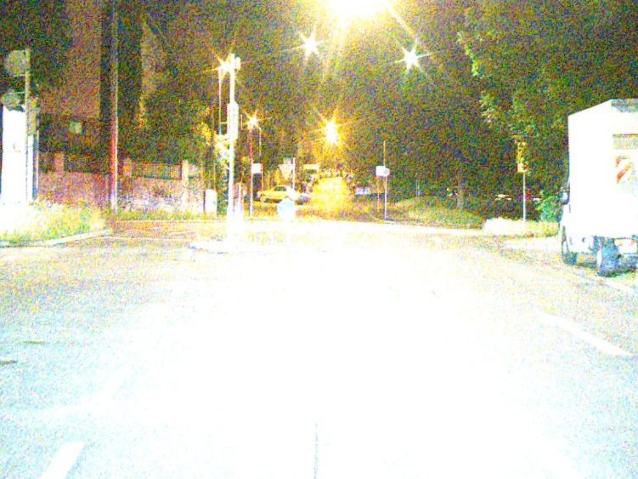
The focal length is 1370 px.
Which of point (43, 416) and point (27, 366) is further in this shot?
point (27, 366)

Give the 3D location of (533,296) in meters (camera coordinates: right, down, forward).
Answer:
(3.21, 0.81, 20.46)

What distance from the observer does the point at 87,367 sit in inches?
450

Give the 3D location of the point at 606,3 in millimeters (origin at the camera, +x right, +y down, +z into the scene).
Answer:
(8372, -6547, 39583)

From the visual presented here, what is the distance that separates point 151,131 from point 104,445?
68.0 metres

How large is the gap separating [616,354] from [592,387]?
255 cm

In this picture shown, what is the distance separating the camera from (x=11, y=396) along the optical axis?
32.2 feet

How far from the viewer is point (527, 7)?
35.2 meters

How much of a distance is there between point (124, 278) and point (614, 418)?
13.6 meters

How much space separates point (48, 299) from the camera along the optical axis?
17.6 metres

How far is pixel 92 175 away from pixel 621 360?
49851 millimetres

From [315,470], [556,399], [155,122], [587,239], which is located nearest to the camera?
[315,470]

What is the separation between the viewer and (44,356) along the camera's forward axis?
12.2 meters

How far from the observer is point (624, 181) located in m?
23.5

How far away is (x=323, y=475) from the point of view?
7333mm

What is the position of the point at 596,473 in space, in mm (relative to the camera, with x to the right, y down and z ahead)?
(1518, 1215, 7516)

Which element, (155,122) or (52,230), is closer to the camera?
(52,230)

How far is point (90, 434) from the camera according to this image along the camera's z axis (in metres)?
8.45

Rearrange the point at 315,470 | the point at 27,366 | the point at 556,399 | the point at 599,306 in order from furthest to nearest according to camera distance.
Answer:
the point at 599,306 > the point at 27,366 > the point at 556,399 > the point at 315,470

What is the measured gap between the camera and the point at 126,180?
62.0 m

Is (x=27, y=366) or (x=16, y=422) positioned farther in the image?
(x=27, y=366)

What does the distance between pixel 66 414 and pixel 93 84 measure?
5724 cm

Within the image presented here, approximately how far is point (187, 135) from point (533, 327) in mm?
53853
